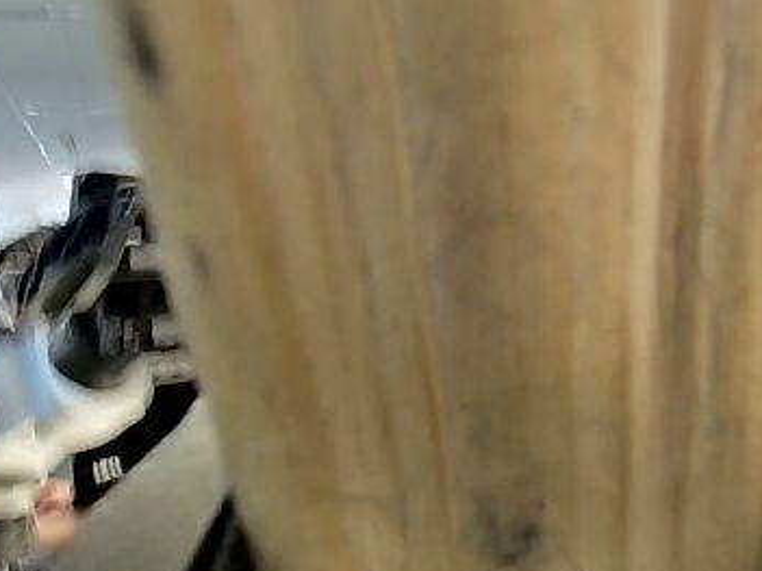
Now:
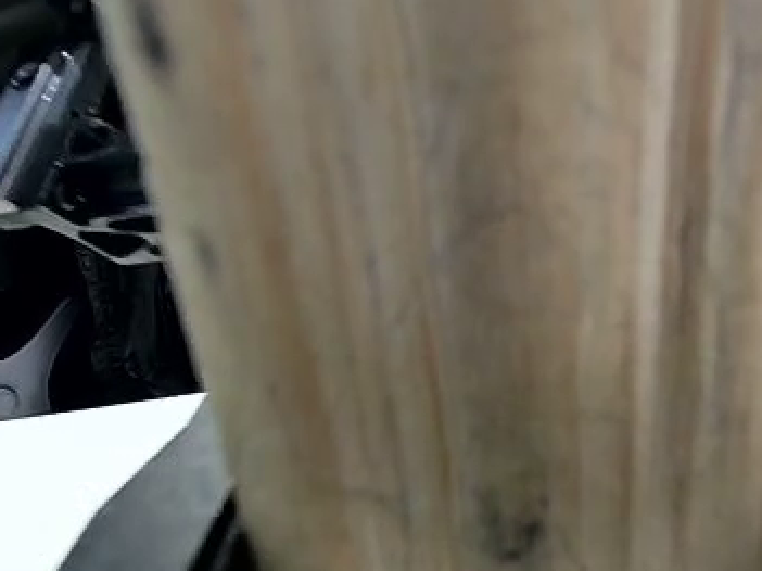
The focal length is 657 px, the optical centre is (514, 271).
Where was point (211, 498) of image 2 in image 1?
on the gripper
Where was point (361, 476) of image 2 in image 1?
moved
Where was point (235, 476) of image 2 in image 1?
on the gripper
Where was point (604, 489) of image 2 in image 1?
moved
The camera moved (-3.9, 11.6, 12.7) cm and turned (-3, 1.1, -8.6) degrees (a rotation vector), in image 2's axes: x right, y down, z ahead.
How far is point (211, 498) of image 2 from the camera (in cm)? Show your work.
In image 1: it moves with the camera, so can't triangulate
Estimated depth ≈ 6.1 cm
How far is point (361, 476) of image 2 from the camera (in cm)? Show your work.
In image 1: it moved, so can't triangulate
Estimated depth ≈ 5.6 cm
